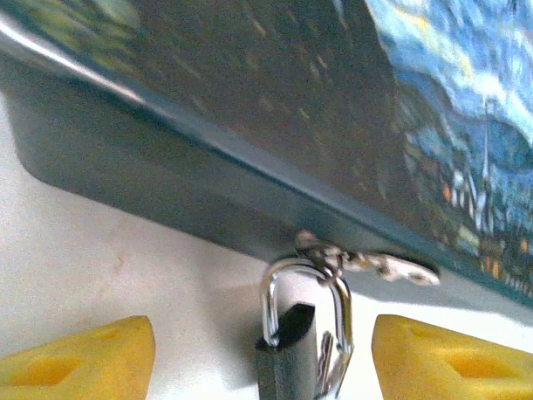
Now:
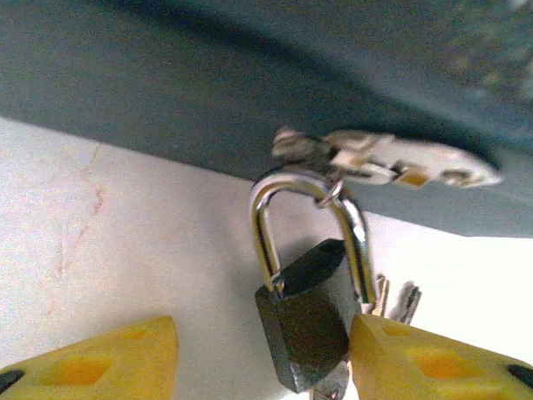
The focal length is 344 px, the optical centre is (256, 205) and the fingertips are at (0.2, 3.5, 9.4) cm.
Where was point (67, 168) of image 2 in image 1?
[96, 230]
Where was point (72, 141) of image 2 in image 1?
[103, 210]
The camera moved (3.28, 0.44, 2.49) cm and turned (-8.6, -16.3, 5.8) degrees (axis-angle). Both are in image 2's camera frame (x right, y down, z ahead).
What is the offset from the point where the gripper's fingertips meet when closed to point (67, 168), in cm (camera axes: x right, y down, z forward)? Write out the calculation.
Match in image 1: (96, 230)
Lens distortion: small
Without the rotation = (96, 230) rotated by (8.6, 16.3, -5.8) degrees = (204, 188)
Parallax in x = 204 − 67 = 137 px
Pixels from centre = 204 − 256 = -52 px
Depth = (focal length × move right − pixels from centre × move ahead) / parallax = (344 × 3.28 − (-52) × 2.49) / 137 = (1128.32 − (-129.48)) / 137 = 1257.8 / 137 = 9.2 cm
Right of the camera = (x − centre x) × depth / focal length = (67 − 256) × 9.2 / 344 = -5.1 cm
Down from the camera = (y − centre y) × depth / focal length = (168 − 205) × 9.2 / 344 = -1.0 cm
Offset = (right, down, depth) − fingertips = (-5.1, -1.0, 9.2) − (0.2, 3.5, 9.4) = (-5.3, -4.5, -0.2) cm
Between the fingers? no
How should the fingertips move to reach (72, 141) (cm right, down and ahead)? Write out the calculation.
Match in image 1: (103, 210)
Lens distortion: small
Without the rotation = (103, 210) rotated by (8.6, 16.3, -5.8) degrees = (208, 169)
Parallax in x = 208 − 72 = 136 px
Pixels from centre = 208 − 256 = -48 px
Depth = (focal length × move right − pixels from centre × move ahead) / parallax = (344 × 3.28 − (-48) × 2.49) / 136 = (1128.32 − (-119.52)) / 136 = 1247.84 / 136 = 9.2 cm
Right of the camera = (x − centre x) × depth / focal length = (72 − 256) × 9.2 / 344 = -4.9 cm
Down from the camera = (y − centre y) × depth / focal length = (141 − 205) × 9.2 / 344 = -1.7 cm
Offset = (right, down, depth) − fingertips = (-4.9, -1.7, 9.2) − (0.2, 3.5, 9.4) = (-5.1, -5.2, -0.2) cm
Between the fingers? no
